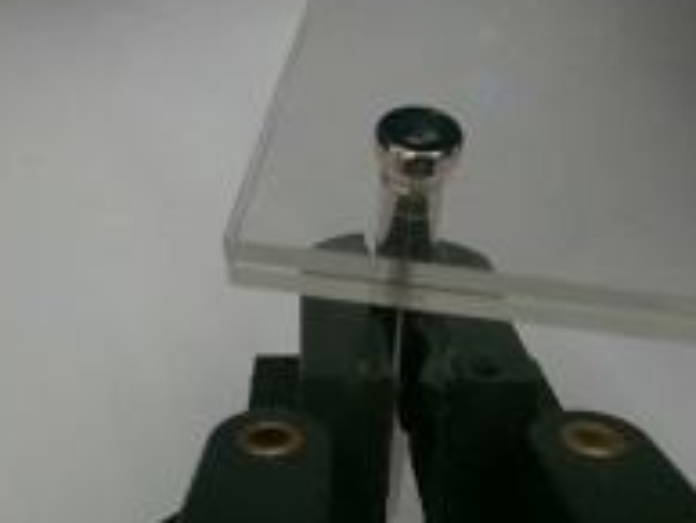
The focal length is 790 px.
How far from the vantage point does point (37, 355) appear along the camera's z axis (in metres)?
0.15

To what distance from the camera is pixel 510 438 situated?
7.3cm

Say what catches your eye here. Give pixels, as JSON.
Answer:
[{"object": "metal post", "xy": [416, 156]}]

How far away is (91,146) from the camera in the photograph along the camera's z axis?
0.584ft

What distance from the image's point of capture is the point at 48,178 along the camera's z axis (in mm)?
172

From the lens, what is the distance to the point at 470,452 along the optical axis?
0.238ft

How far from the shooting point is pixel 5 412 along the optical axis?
5.50 inches
